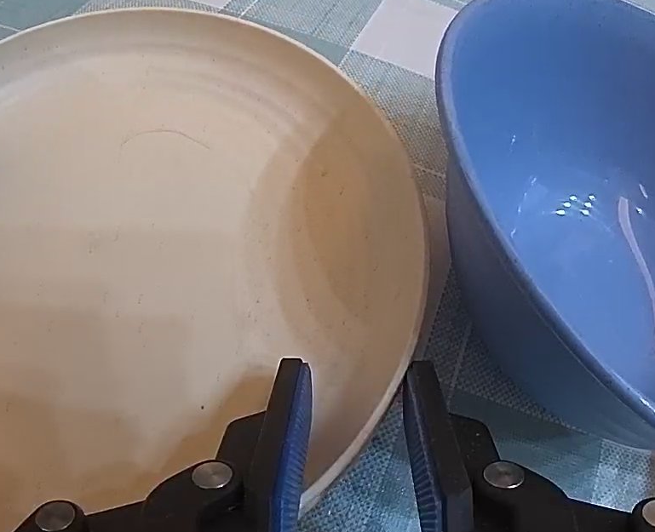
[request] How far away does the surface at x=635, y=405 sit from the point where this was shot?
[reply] 8.4 cm.
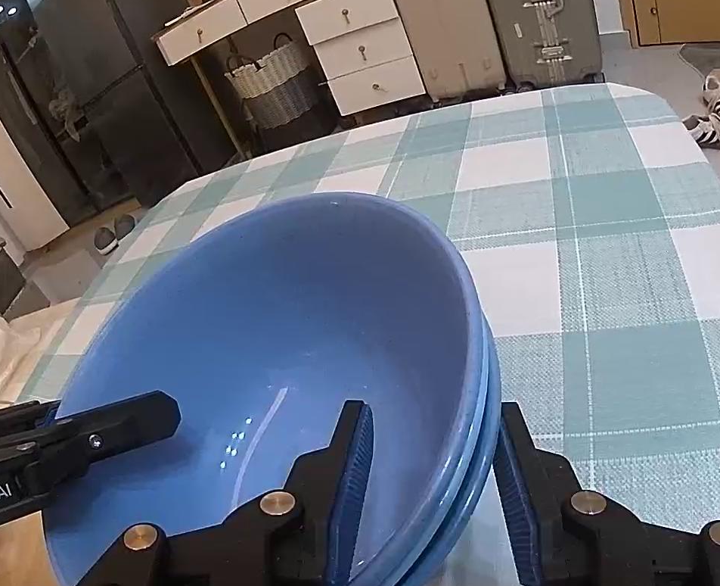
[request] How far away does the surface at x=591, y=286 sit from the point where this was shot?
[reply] 27.1 cm.
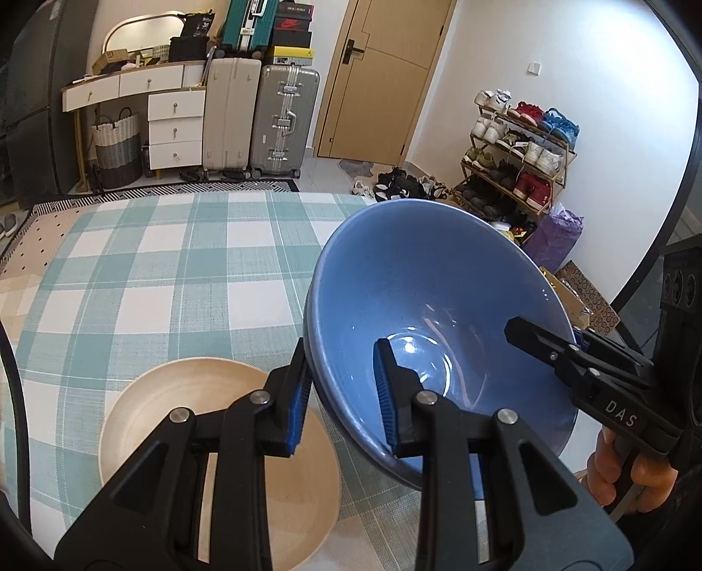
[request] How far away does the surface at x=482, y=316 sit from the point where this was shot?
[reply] 19.8 cm.
